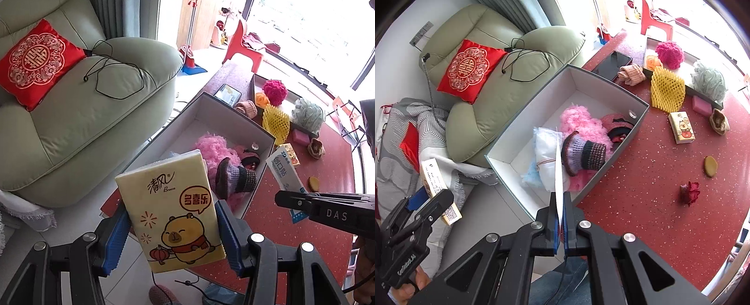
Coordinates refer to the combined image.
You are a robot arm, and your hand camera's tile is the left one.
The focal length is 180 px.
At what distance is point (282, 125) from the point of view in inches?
19.77

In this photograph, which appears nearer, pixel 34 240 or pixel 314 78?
pixel 34 240

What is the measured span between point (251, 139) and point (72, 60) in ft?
2.849

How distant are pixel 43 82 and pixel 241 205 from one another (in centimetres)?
88.5

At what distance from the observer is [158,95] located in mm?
793

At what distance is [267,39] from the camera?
1953 mm

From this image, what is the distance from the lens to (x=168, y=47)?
75.7 cm

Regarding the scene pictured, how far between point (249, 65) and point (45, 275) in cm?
200.5

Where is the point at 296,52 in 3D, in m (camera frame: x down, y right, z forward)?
(-1.446, 1.625, 1.930)

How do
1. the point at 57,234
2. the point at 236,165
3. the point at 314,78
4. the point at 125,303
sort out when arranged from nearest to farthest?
the point at 236,165 → the point at 125,303 → the point at 57,234 → the point at 314,78

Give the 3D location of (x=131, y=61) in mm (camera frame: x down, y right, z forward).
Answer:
(-412, -243, 695)

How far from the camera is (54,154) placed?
0.474m

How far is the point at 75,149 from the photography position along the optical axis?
21.18 inches

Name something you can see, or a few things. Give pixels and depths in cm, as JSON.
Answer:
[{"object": "yellow tissue pack", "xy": [172, 210], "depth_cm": 9.8}, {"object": "green armchair", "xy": [80, 120], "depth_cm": 53.6}]

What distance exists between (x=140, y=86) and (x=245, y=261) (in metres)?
0.712

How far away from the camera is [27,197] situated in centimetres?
44.7

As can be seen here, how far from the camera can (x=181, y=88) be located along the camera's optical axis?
138.8 centimetres
